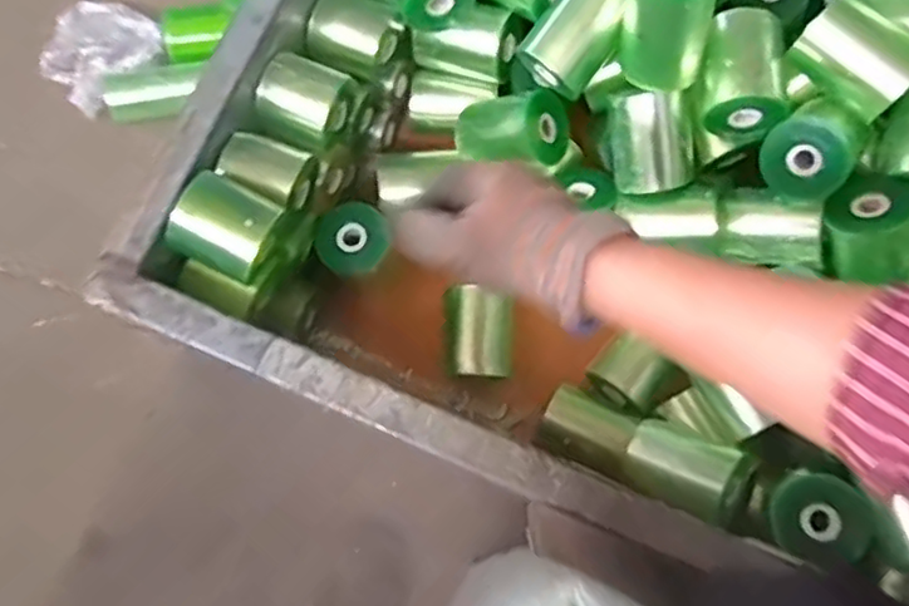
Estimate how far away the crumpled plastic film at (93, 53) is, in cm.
84.0
